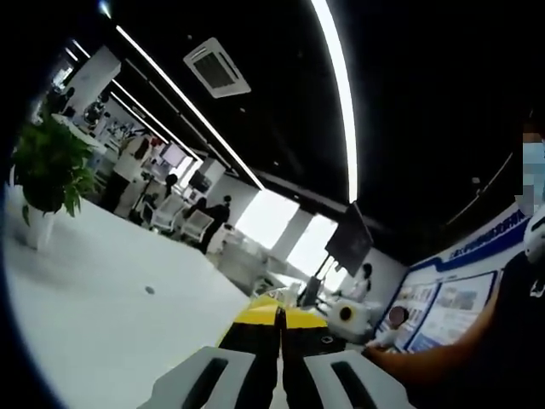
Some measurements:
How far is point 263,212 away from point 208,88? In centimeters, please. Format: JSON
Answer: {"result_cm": 421.6}
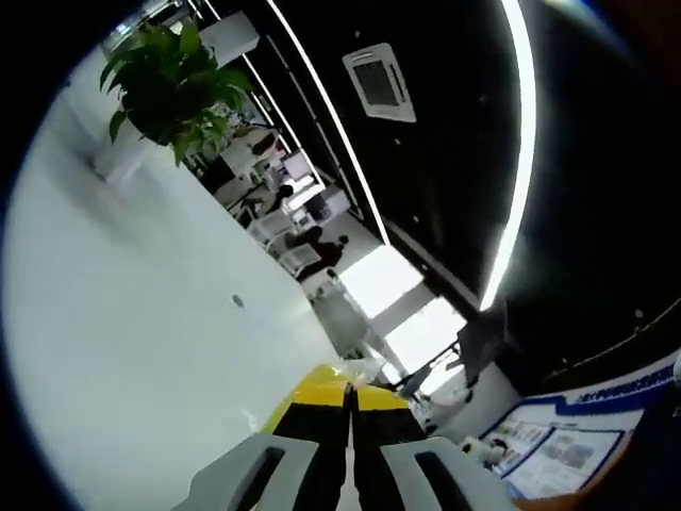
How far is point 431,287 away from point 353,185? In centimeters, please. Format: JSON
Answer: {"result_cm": 327.6}
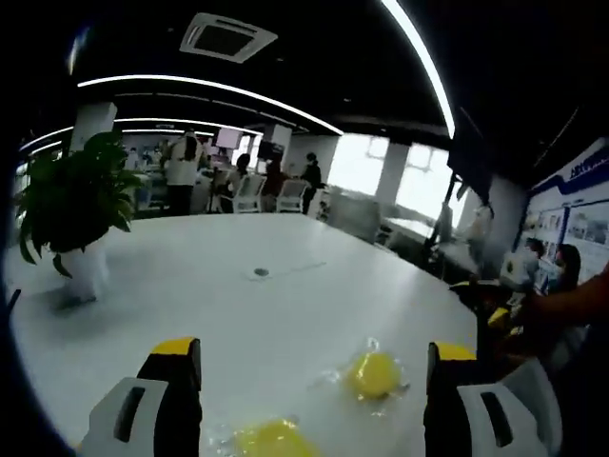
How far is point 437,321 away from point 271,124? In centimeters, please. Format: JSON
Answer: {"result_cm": 659.7}
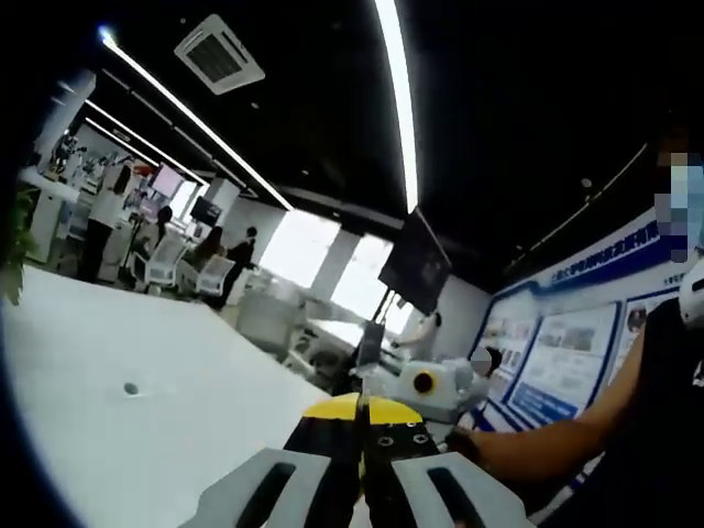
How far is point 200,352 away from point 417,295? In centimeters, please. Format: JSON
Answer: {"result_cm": 99.7}
